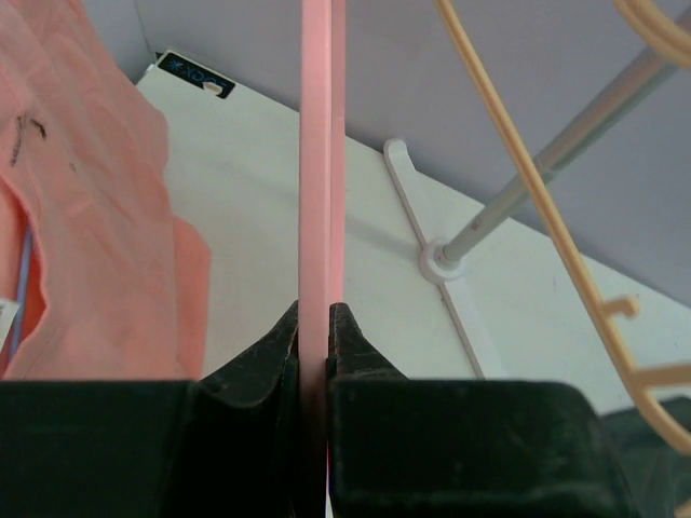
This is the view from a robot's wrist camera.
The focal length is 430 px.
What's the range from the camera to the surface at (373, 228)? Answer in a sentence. Seen from the camera, the surface at (373, 228) lies at a depth of 57.3 cm.
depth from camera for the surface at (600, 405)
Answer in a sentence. From the viewpoint of this photo, the surface at (600, 405) is 53.9 cm away.
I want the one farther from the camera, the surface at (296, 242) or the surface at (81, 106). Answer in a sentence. Seen from the camera, of the surface at (296, 242) and the surface at (81, 106) the further one is the surface at (296, 242).
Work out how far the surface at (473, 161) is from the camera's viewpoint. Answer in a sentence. The distance between the lens and the surface at (473, 161) is 57.1 cm.
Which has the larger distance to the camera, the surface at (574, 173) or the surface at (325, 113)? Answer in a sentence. Of the two, the surface at (574, 173) and the surface at (325, 113), the farther is the surface at (574, 173).
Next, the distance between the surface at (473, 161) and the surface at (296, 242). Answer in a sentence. Taking depth into account, the surface at (473, 161) and the surface at (296, 242) are 26.2 cm apart.
